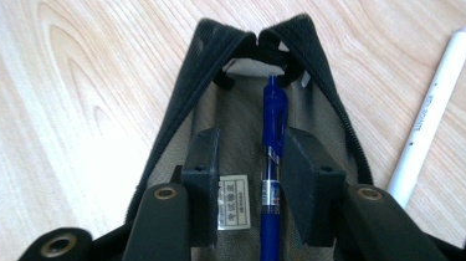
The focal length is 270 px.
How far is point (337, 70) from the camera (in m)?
0.197
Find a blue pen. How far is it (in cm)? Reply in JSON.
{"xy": [272, 177], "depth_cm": 16.9}
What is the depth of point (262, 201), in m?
0.167
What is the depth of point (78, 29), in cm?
22.2
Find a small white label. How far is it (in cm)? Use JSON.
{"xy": [234, 208], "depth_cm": 17.4}
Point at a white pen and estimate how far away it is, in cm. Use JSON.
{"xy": [431, 107], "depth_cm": 17.4}
